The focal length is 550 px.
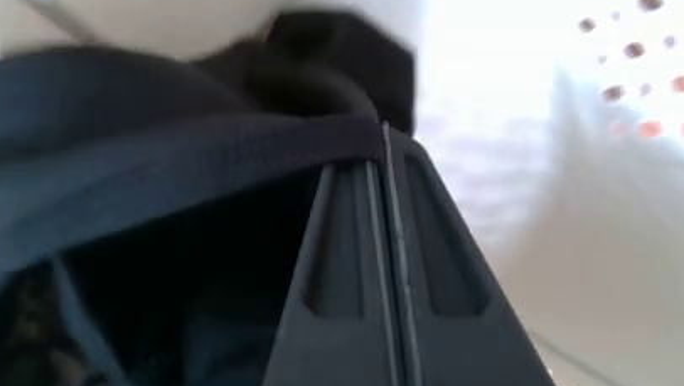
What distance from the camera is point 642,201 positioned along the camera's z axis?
426mm

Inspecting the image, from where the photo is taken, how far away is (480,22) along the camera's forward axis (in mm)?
481

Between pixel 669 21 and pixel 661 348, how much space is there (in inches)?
8.71

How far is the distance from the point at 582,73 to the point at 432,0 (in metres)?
0.144

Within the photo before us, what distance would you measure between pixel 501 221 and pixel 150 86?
0.445 metres

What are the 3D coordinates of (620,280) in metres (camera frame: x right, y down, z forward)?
(0.206, 0.064, 0.406)

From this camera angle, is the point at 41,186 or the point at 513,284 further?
the point at 513,284

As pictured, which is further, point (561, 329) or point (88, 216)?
point (561, 329)

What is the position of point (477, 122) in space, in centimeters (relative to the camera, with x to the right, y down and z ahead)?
(12.8, -6.7, 51.2)

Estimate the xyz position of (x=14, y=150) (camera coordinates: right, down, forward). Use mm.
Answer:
(-72, -9, 119)

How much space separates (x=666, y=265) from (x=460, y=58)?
239 millimetres

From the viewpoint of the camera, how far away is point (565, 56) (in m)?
0.470

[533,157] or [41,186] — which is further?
[533,157]

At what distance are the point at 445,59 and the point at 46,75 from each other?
41.8 centimetres

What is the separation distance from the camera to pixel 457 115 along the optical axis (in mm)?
511

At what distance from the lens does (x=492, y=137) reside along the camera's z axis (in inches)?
20.28

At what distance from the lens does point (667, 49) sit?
0.390 metres

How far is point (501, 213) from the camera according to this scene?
52.6 centimetres

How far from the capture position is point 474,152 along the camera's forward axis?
0.517 metres

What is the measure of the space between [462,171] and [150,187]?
44.1 centimetres

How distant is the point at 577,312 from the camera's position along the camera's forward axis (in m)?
0.413
